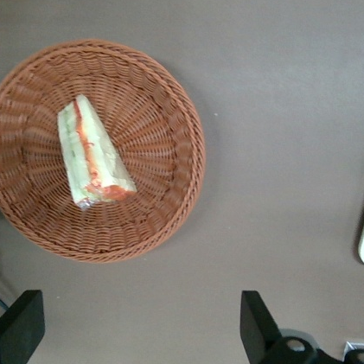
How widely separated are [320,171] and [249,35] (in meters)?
0.222

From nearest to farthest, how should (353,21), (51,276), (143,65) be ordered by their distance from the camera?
(143,65), (353,21), (51,276)

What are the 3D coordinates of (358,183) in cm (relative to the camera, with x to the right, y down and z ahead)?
(26.7, 0.3, 51.6)

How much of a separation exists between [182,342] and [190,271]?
13.6 centimetres

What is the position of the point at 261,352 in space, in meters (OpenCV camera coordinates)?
(0.027, 0.059, 0.115)

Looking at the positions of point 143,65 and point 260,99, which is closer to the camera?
point 143,65

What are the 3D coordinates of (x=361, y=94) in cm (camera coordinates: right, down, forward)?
(25.5, -12.5, 48.5)

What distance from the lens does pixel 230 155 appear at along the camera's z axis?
49.7 cm

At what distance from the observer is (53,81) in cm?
44.2

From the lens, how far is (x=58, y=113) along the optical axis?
1.474 ft

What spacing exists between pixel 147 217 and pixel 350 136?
31.9cm

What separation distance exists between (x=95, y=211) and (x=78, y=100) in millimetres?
161

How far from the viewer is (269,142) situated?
495 mm

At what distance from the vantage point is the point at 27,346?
128 millimetres

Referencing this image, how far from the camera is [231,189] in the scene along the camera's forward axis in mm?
510

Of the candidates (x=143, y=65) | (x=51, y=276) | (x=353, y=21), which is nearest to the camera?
(x=143, y=65)

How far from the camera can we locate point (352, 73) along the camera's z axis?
0.478 m

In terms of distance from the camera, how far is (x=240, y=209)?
0.518 metres

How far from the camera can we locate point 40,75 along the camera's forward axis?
423mm

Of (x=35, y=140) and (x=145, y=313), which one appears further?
(x=145, y=313)

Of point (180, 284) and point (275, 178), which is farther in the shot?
point (180, 284)

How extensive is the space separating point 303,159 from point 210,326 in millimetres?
314

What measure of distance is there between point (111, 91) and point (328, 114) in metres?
0.309
